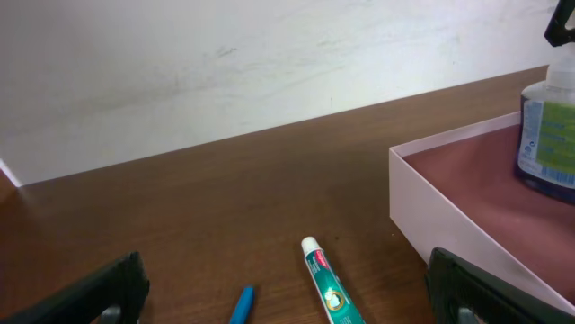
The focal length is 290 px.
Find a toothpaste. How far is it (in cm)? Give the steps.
Pixel: (322, 274)
Edges: (318, 290), (338, 278)
Span in the image = √((338 - 318)² + (290 - 278)²) = 23 px
Physical span ≈ 2.0 cm
Depth = focal length × physical span / span in the image = 290 × 2.0 / 23 = 25.2 cm
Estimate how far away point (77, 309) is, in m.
0.065
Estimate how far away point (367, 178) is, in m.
0.406
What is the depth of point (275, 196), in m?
0.411
